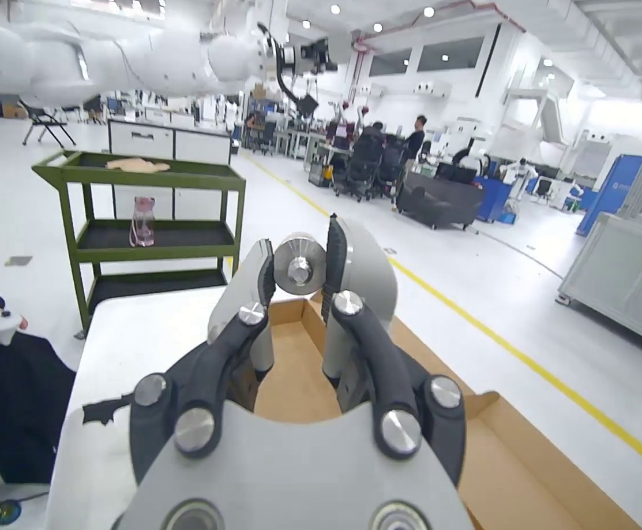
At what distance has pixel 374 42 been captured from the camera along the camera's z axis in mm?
6017

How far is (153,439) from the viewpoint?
63mm

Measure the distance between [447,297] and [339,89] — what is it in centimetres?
610.9

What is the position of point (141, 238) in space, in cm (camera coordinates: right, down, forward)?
(-81.7, -11.7, 119.9)

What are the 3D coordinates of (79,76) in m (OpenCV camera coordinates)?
(-0.418, -0.323, 0.409)

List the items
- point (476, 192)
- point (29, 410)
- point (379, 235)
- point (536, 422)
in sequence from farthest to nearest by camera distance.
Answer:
1. point (476, 192)
2. point (379, 235)
3. point (536, 422)
4. point (29, 410)

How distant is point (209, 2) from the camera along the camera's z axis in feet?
17.23

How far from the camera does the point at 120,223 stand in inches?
49.73

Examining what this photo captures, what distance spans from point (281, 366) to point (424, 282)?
1.92 metres

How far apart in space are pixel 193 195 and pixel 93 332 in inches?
64.82

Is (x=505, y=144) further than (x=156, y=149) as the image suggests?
Yes

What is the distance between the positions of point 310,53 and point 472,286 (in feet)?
7.54

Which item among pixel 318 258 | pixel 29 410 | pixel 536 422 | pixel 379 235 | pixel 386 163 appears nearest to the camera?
pixel 318 258

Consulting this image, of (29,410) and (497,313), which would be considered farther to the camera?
(497,313)

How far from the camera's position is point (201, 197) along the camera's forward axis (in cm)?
200.5

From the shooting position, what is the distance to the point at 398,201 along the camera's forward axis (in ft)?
13.12

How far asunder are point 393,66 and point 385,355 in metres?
7.57

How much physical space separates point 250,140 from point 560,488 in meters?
6.18

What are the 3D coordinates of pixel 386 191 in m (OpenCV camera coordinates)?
(1.082, -1.233, 4.601)

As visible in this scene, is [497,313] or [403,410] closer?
[403,410]

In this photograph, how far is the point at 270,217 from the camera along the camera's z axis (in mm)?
2929

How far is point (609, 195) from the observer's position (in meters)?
3.55

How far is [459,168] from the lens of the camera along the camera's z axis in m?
3.39
